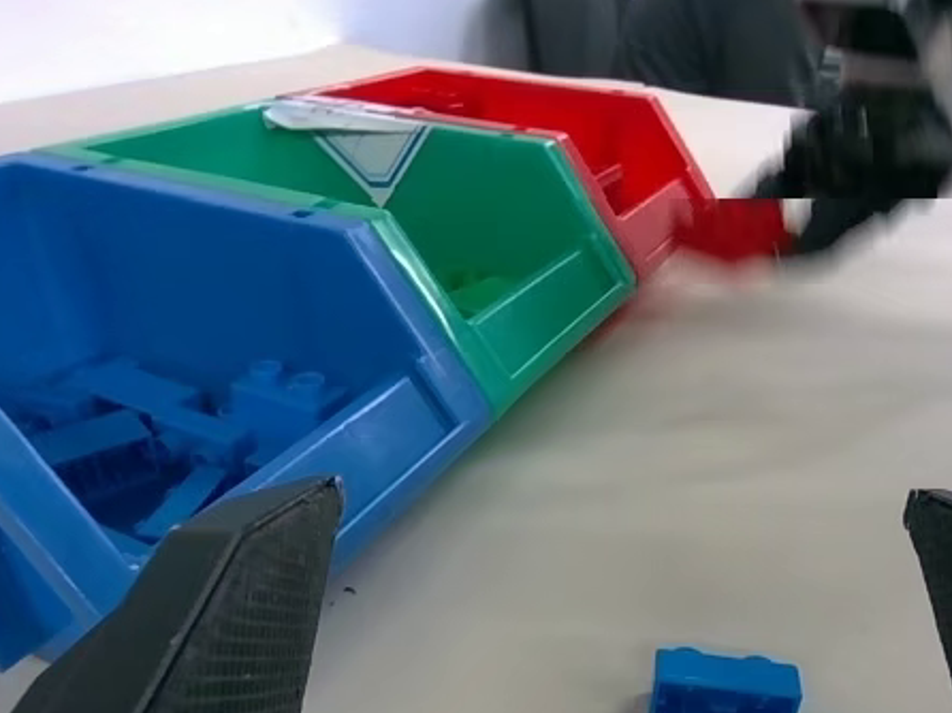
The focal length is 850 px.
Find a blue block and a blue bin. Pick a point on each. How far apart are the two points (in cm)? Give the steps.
Blue block: at (748, 699), depth: about 18.6 cm
Blue bin: at (122, 349), depth: about 29.0 cm
Gap in the image plane: about 21.4 cm
Depth gap = 29.0 - 18.6 = 10.4 cm
Distance = sqrt(gap in the image plane^2 + depth gap^2) = sqrt(21.4^2 + 10.4^2) = 23.8 cm
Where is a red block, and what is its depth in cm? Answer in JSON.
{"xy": [620, 124], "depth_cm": 42.2}
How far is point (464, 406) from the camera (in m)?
0.23
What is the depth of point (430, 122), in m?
0.34
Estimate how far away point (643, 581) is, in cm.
24.1
